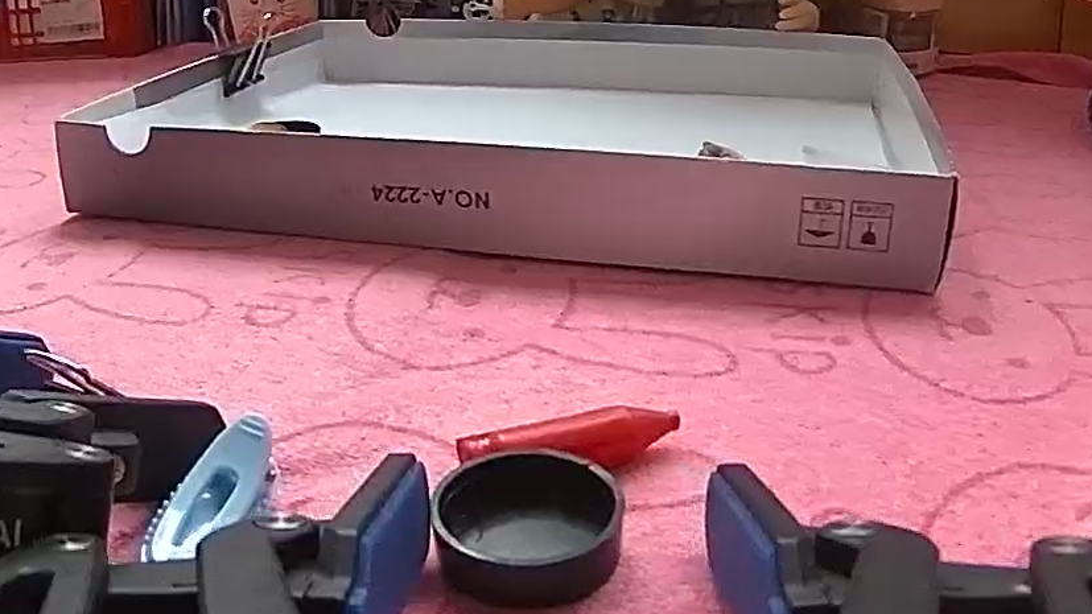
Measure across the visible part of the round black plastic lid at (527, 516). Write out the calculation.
Real size ≈ 2.6 cm
Opposite edges: (527, 450), (527, 606)
Size in pixels = 606 − 450 = 156 px
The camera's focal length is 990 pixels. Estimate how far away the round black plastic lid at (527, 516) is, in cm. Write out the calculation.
Distance from the camera = focal length × real size ÷ size in pixels = 990 × 2.6 ÷ 156 = 16.5 cm
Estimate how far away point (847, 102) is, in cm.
47.9
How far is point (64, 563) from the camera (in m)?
0.081
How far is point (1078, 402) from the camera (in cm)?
21.6
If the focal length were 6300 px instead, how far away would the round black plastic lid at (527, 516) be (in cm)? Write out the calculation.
Distance from the camera = focal length × real size ÷ size in pixels = 6300 × 2.6 ÷ 156 = 105.0 cm
